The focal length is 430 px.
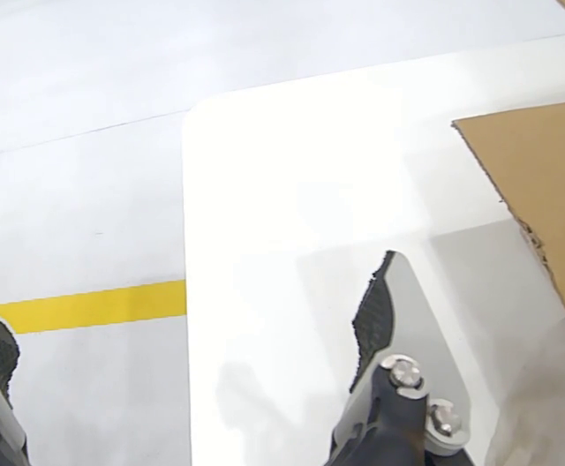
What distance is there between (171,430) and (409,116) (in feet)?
2.64

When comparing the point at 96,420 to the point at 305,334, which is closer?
the point at 305,334

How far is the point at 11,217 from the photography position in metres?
1.17

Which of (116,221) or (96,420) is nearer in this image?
(96,420)

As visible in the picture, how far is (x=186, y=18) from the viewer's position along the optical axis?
155.2cm

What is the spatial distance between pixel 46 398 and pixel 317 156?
0.91 m

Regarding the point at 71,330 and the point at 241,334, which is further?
the point at 71,330

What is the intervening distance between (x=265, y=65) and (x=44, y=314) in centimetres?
104.1

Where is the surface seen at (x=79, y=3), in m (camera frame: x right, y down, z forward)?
(-0.839, -0.994, 1.643)

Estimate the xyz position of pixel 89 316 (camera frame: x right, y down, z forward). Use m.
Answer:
(-0.497, 0.222, 1.034)

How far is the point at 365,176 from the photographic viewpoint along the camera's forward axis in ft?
1.45

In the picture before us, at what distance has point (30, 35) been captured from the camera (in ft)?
5.13

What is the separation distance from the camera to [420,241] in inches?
16.17

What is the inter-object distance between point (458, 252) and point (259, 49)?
1245mm

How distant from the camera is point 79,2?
164.3 cm

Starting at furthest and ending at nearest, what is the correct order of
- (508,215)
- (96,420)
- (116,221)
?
(116,221) → (96,420) → (508,215)

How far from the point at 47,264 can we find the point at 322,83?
3.148ft

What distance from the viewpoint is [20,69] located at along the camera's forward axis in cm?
147.2

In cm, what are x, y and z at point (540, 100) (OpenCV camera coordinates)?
(25.0, -13.1, 48.0)

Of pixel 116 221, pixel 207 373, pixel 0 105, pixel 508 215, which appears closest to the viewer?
pixel 207 373

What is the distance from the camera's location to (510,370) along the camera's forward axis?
0.36 meters

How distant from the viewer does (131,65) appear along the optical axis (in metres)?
1.45

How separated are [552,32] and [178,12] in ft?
3.96
